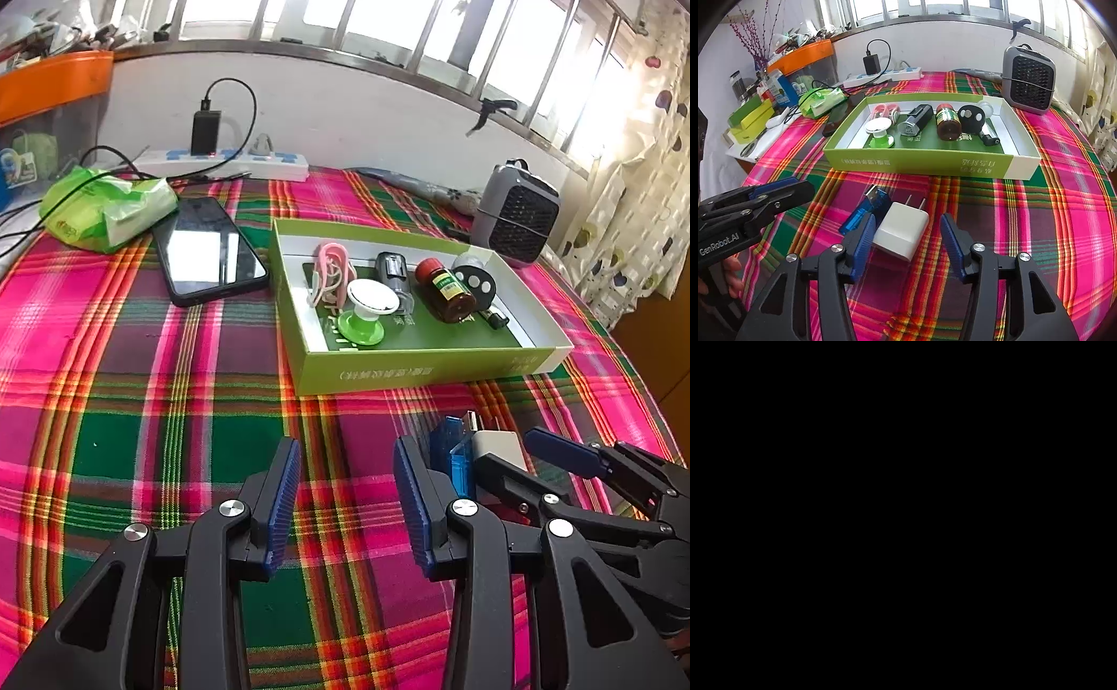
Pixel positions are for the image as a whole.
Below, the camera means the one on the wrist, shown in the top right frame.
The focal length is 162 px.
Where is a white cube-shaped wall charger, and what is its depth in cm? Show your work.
Location: (901, 232)
Edges: (881, 221), (920, 238)
Apparent size = sqrt((920 - 881)**2 + (238 - 221)**2) = 43 px
True size ~ 3.3 cm
Depth = focal length * true size / apparent size = 162 * 3.3 / 43 = 12.4 cm
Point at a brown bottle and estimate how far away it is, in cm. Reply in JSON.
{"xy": [948, 122], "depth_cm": 18.0}
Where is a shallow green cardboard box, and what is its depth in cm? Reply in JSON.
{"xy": [929, 164], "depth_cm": 15.4}
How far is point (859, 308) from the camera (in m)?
0.091
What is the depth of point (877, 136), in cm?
19.2
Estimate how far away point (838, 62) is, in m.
0.520
